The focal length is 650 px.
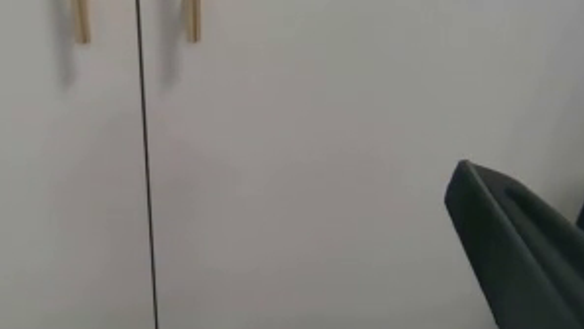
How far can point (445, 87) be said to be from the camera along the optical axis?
551 mm

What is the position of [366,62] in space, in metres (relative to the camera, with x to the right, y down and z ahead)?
(0.055, -0.078, 0.526)

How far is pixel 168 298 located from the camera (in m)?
0.63

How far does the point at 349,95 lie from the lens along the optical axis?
0.54m

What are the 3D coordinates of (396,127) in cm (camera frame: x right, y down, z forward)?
(8.3, -3.0, 56.3)

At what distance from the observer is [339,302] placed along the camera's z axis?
0.67 metres

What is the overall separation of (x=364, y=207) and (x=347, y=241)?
40mm

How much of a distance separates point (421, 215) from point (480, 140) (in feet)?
0.28

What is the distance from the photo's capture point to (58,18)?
18.10 inches

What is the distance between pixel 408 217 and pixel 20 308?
38.6 centimetres

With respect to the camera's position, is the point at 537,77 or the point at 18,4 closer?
the point at 18,4

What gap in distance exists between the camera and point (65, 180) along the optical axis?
1.751 feet

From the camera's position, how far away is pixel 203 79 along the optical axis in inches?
19.99

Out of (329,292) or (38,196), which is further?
(329,292)

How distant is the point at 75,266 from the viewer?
0.59m

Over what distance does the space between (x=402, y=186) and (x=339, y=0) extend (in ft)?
0.60

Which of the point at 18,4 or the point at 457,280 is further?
the point at 457,280
